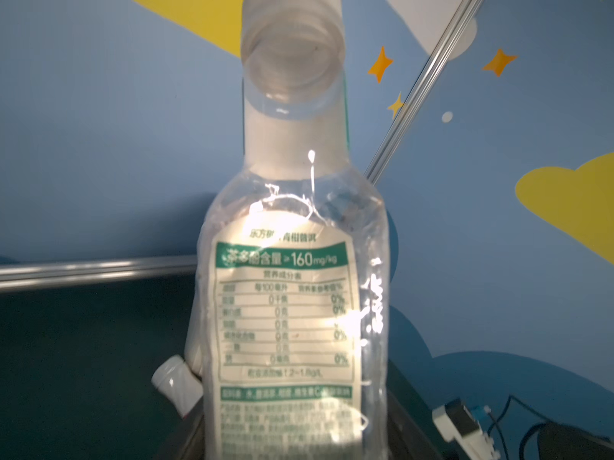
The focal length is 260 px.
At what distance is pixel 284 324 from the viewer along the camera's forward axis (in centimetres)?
7.0

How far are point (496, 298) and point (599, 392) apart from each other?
23.0 cm

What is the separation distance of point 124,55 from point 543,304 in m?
0.894

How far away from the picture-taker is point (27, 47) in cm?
30.4

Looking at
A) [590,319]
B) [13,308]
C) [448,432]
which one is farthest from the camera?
[590,319]

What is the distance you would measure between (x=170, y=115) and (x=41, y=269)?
1.100ft

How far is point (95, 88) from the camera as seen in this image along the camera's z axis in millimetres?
359

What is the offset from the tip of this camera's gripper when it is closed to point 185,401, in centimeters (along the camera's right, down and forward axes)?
(-18.9, 19.9, 29.6)

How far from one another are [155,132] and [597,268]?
875mm

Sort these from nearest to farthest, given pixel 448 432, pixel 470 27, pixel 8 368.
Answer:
pixel 448 432 → pixel 8 368 → pixel 470 27

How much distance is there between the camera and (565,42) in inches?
22.86

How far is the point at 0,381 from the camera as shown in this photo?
0.334m

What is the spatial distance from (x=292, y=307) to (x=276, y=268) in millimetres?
12

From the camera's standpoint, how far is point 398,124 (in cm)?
78.8

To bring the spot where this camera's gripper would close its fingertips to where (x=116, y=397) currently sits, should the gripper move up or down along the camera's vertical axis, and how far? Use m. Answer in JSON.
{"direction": "down", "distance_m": 0.193}

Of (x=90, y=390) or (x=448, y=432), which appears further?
(x=90, y=390)

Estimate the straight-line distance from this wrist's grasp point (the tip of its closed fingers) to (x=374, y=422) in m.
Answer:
0.033

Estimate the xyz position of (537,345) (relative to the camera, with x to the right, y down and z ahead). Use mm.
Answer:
(525, 247, 594)

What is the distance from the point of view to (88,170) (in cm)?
40.7

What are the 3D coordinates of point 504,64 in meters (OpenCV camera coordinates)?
(0.455, -0.354, 0.645)

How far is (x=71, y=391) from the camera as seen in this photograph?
0.361 metres

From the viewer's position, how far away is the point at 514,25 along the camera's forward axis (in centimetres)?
63.7

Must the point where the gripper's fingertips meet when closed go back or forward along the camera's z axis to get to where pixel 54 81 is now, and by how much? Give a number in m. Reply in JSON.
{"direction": "forward", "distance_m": 0.241}

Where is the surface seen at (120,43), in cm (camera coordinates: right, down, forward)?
(-24.8, -23.0, 35.0)

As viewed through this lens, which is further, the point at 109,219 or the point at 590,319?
the point at 590,319

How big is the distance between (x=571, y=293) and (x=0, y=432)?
1.000m

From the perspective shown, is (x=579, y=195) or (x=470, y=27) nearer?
(x=579, y=195)
